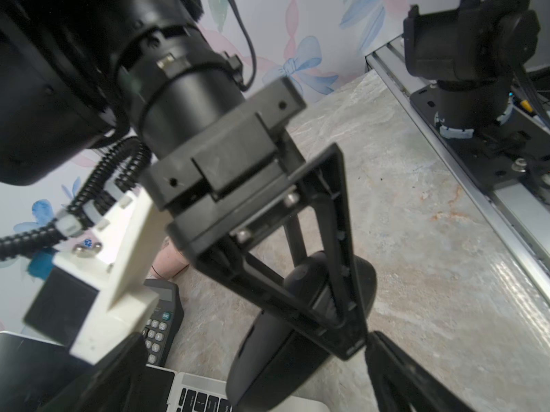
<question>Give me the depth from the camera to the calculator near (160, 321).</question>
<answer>Approximately 35.3 centimeters.</answer>
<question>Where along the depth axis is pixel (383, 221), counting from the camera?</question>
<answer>Approximately 29.7 centimeters.</answer>
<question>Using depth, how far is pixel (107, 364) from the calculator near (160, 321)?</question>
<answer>Approximately 33.9 centimeters.</answer>
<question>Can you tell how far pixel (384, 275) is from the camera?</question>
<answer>Approximately 26.1 centimeters.</answer>
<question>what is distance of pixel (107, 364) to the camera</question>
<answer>Approximately 6.8 centimeters.</answer>
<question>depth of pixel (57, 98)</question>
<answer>Approximately 10.3 centimeters.</answer>
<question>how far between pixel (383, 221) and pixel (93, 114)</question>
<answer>Approximately 30.0 centimeters.</answer>
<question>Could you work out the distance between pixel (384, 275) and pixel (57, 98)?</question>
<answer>Approximately 29.8 centimeters.</answer>
